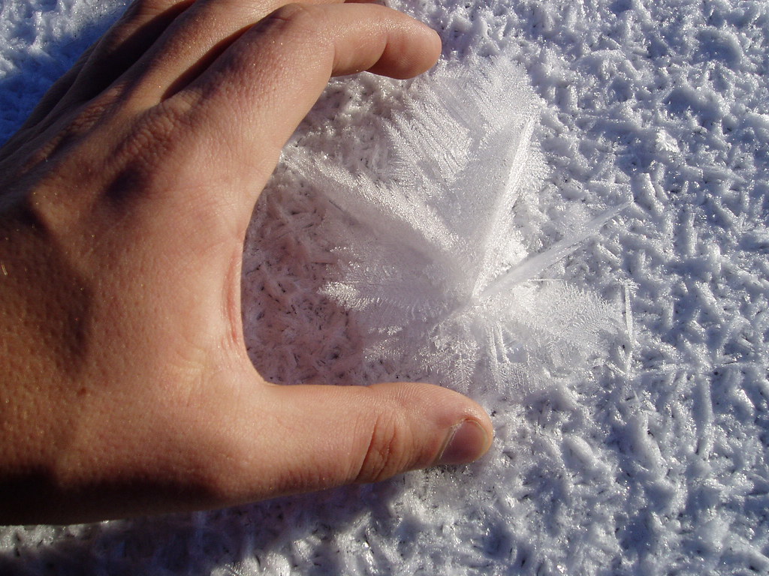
Q1. Could you tell me whether the translucent ice flake would fit into a gap 5 cm wide?
A1. no

